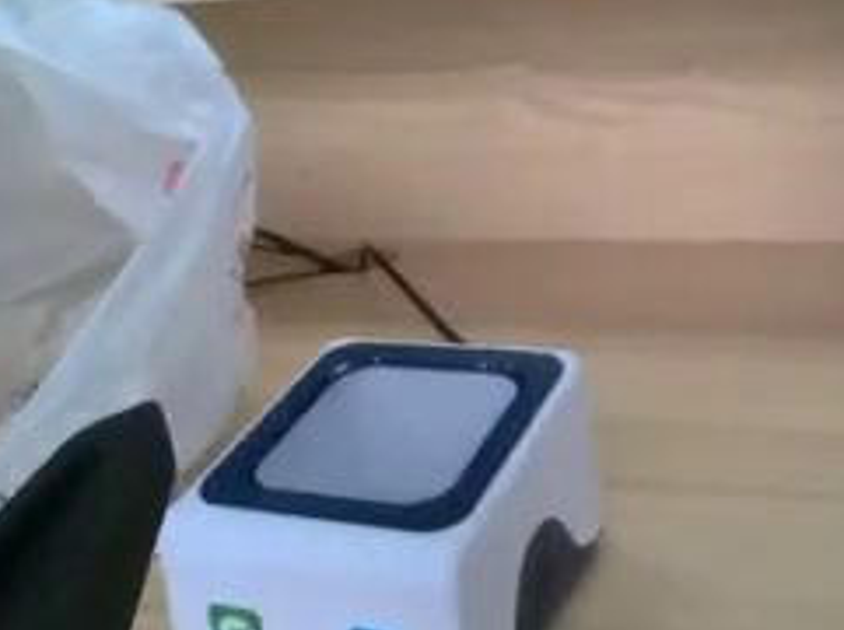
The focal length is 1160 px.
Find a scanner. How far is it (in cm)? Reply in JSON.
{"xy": [386, 519], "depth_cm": 30.3}
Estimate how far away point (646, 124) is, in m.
0.627
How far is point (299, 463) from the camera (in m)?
0.337
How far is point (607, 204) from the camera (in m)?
0.659
